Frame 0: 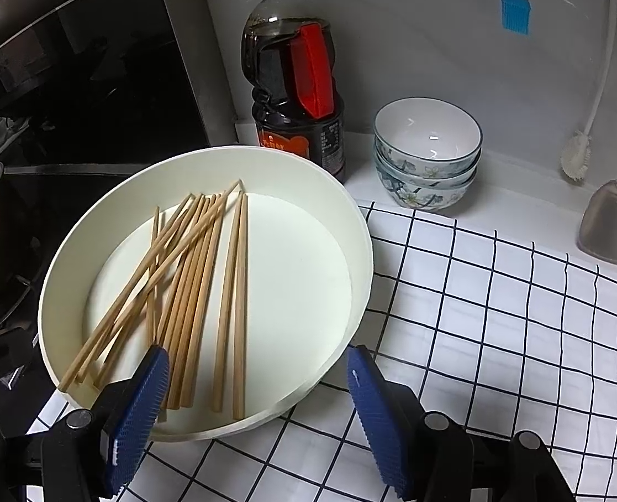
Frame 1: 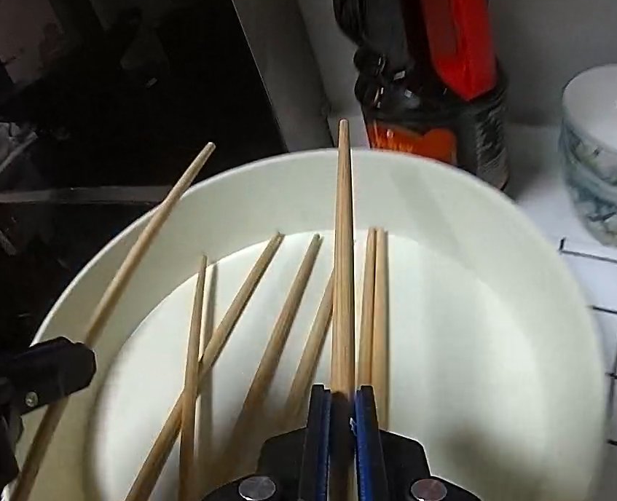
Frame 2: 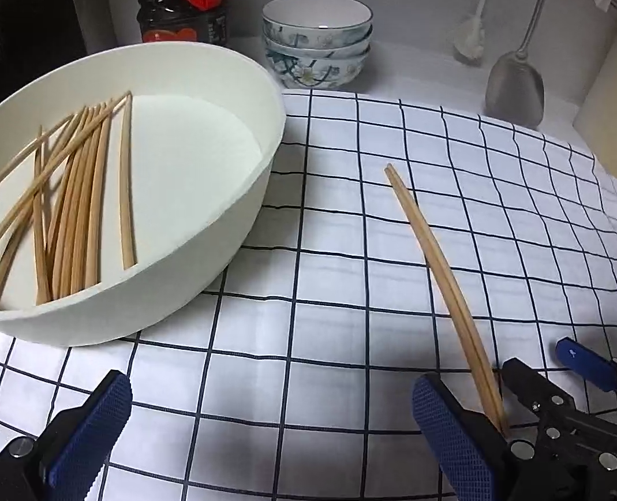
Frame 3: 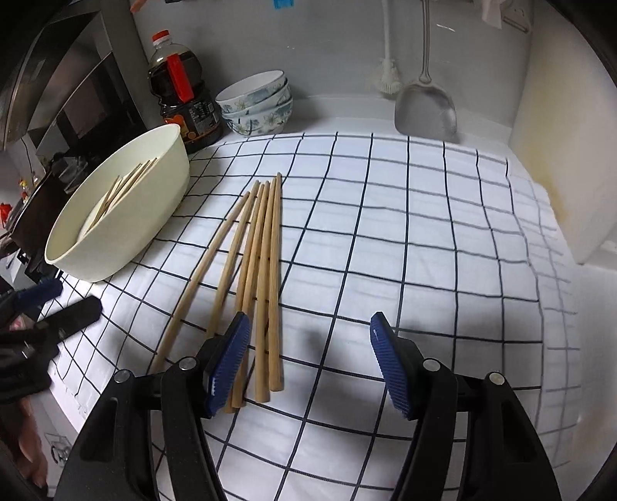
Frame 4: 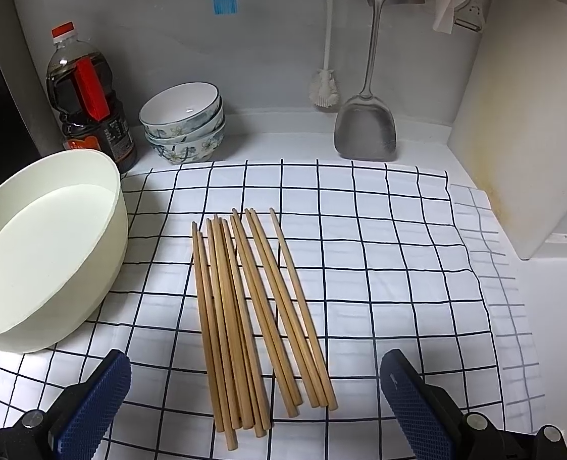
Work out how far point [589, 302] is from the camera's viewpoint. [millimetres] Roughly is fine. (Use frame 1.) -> Somewhere near 223 millimetres.
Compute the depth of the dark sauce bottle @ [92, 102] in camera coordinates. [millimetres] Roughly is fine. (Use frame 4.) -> 340 millimetres or so.
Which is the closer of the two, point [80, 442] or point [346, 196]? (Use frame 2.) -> That would be point [80, 442].
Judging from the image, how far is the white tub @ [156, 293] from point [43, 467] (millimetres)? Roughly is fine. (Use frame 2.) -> 110 millimetres or so.
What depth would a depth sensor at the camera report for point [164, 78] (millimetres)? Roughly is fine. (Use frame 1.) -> About 349 millimetres from the camera.
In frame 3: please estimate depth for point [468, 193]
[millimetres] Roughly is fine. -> 220 millimetres, roughly.
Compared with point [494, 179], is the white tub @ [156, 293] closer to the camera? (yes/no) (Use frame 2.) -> yes
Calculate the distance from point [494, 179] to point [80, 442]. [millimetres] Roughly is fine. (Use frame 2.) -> It's about 373 millimetres.
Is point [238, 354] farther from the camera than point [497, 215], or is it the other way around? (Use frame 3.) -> Point [497, 215].
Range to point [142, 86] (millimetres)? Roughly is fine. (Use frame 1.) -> Close to 367 millimetres.
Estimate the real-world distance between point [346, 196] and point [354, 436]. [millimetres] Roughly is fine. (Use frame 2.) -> Estimated: 177 millimetres.
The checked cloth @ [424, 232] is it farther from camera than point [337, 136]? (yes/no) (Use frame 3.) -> no
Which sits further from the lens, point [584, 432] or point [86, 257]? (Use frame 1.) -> My answer is point [86, 257].
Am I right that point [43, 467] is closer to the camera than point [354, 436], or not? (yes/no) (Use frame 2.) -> yes
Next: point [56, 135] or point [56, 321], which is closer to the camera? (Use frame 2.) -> It's point [56, 321].
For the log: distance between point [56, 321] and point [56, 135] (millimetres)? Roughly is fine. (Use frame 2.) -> About 248 millimetres.
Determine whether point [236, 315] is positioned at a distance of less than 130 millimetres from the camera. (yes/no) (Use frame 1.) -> no
